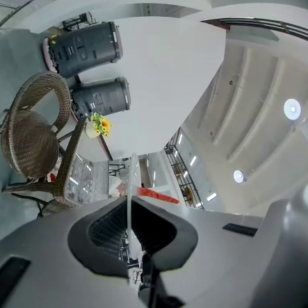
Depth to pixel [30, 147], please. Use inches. Close to 12.3 in.
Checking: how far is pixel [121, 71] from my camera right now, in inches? About 65.4 in.
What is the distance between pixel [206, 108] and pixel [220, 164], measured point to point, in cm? Around 340.7 cm, point to point.
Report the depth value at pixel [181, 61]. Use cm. Somewhere near 179.6 cm.
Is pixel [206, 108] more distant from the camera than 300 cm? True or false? true
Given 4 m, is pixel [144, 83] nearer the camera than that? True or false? true
